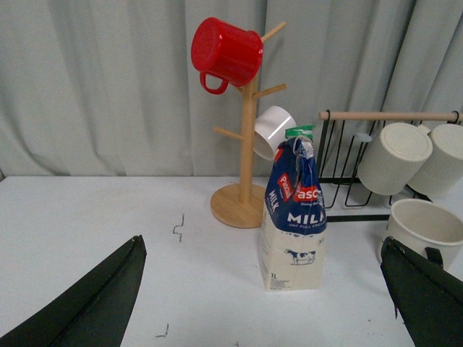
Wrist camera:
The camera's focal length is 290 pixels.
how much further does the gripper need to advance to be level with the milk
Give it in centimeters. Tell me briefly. Around 17.5 cm forward.
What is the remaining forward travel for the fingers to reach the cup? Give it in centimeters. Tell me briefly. Approximately 25.3 cm.
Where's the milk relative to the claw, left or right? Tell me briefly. Hmm, right.
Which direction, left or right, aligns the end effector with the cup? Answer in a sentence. It's right for the cup.
